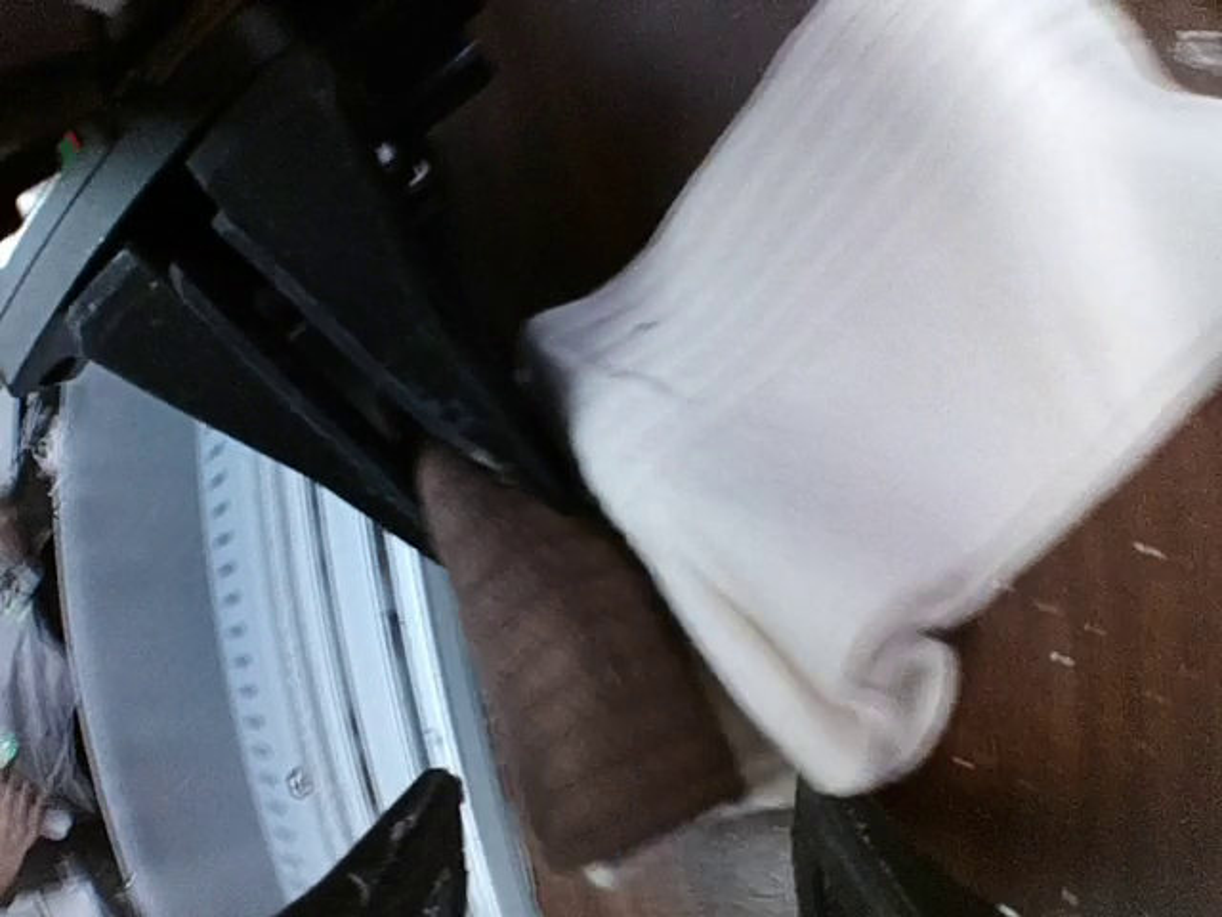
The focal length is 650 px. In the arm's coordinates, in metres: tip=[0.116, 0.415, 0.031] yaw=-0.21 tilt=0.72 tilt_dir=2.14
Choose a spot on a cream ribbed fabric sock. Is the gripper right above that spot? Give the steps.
Cream ribbed fabric sock: pixel (919, 316)
Where the gripper would land: (630, 803)
Gap right in the image ≈ 0.043 m
Gap up in the image ≈ 0.073 m
Image right, in the arm's axes = (cos(yaw), sin(yaw)) = (cos(-0.21), sin(-0.21)) = (0.978, -0.208)
Image up, in the arm's axes = (-sin(yaw), cos(yaw)) = (0.208, 0.978)
Move = gap right * image right + gap up * image up = 0.043 * (0.978, -0.208) + 0.073 * (0.208, 0.978) = (0.057, 0.062) m
Goal = tip + move = (0.116, 0.415) + (0.057, 0.062) = (0.173, 0.477) m
Distance to move = sqrt(0.057^2 + 0.062^2) = 0.084 m
Lined up (within 0.02 m)? 0.084 >= 0.02, so no
